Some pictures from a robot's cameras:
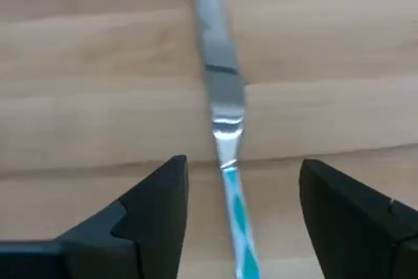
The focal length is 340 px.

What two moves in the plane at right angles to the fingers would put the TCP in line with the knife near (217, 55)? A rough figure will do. left by 8 mm, then up by 22 mm
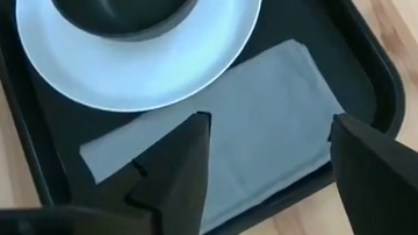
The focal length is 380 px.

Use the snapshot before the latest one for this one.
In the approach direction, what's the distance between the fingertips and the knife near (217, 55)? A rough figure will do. ~78 mm
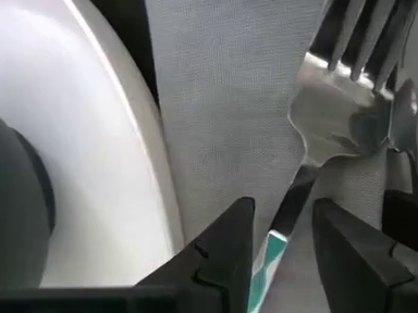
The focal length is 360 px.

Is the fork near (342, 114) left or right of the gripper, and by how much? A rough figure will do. right by 13 mm
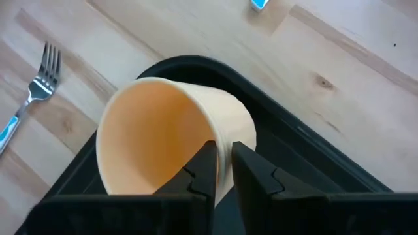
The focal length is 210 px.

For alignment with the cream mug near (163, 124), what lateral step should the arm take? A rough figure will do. left by 43 mm
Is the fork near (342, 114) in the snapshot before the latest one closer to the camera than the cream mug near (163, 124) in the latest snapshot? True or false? true
